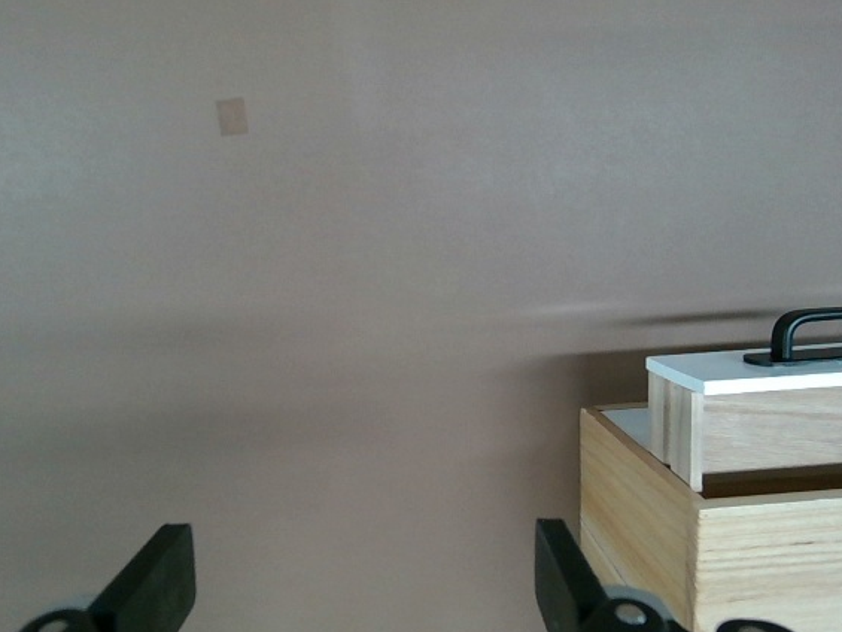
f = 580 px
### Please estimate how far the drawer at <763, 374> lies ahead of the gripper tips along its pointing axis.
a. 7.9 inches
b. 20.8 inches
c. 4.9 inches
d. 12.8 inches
a. 7.9 inches

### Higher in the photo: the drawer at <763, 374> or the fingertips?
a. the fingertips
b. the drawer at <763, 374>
b. the drawer at <763, 374>

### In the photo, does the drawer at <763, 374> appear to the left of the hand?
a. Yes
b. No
b. No

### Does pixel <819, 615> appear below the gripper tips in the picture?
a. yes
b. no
a. yes

